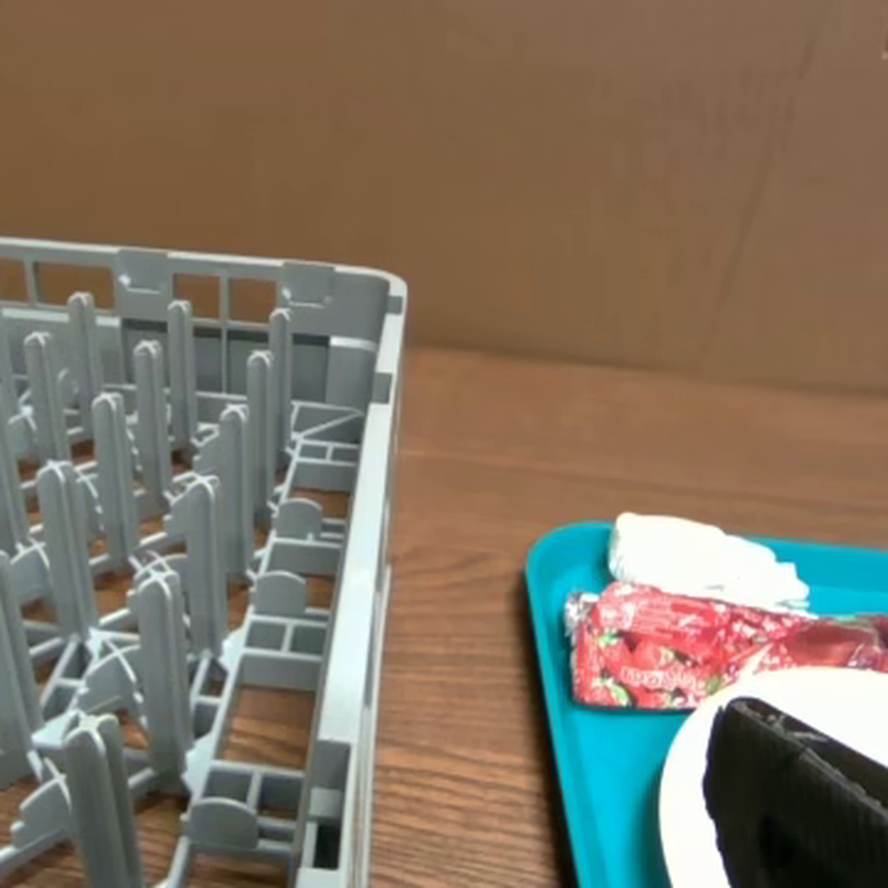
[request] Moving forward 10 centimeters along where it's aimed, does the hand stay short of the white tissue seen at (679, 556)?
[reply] Yes.
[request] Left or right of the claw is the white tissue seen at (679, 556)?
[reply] Right.
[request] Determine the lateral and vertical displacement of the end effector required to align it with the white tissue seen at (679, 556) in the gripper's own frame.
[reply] Right 15.9 centimeters, down 13.0 centimeters.
